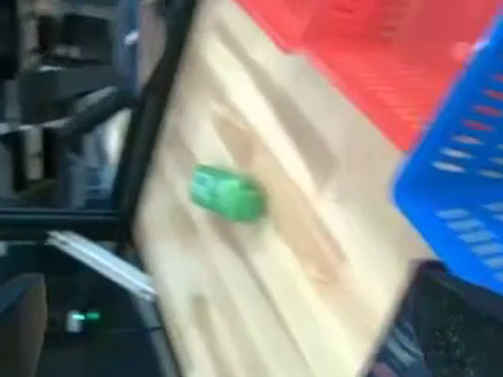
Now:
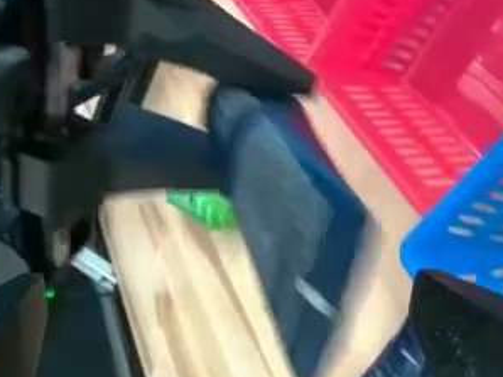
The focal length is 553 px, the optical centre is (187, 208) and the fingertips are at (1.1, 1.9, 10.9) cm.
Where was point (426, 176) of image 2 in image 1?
[411, 121]
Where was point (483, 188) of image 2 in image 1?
[458, 118]
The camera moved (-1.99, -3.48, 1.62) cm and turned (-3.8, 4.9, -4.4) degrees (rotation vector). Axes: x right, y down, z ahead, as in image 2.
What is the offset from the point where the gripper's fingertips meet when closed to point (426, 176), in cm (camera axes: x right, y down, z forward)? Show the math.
Same point in image 1: (411, 121)
Lens distortion: small
Corrected for the turn = (411, 121) rotated by (3.8, -4.9, 4.4) degrees = (367, 102)
Disparity in y = 102 - 176 = -74 px
Pixels from centre = 102 - 208 = -106 px
Depth = (focal length * move down - pixels from centre * move ahead) / disparity = (553 * (-3.48) - (-106) * 1.62) / (-74) = (-1924.44 - (-171.72)) / (-74) = -1752.72 / (-74) = 23.7 cm
Right of the camera = (x - centre x) * depth / focal length = (426 - 187) * 23.7 / 553 = 10.2 cm
Down from the camera = (y - centre y) * depth / focal length = (176 - 208) * 23.7 / 553 = -1.4 cm
Offset = (right, down, depth) - fingertips = (10.2, -1.4, 23.7) - (1.1, 1.9, 10.9) = (9.1, -3.3, 12.8) cm
If I closed now, would that point be between the fingertips? no
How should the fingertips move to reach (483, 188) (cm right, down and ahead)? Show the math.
Same point in image 1: (458, 118)
Lens distortion: small
Corrected for the turn = (458, 118) rotated by (3.8, -4.9, 4.4) degrees = (412, 103)
Disparity in y = 103 - 188 = -85 px
Pixels from centre = 103 - 208 = -105 px
Depth = (focal length * move down - pixels from centre * move ahead) / disparity = (553 * (-3.48) - (-105) * 1.62) / (-85) = (-1924.44 - (-170.1)) / (-85) = -1754.34 / (-85) = 20.6 cm
Right of the camera = (x - centre x) * depth / focal length = (483 - 187) * 20.6 / 553 = 11.0 cm
Down from the camera = (y - centre y) * depth / focal length = (188 - 208) * 20.6 / 553 = -0.7 cm
Offset = (right, down, depth) - fingertips = (11.0, -0.7, 20.6) - (1.1, 1.9, 10.9) = (9.9, -2.6, 9.7) cm
If I closed now, would that point be between the fingertips? no
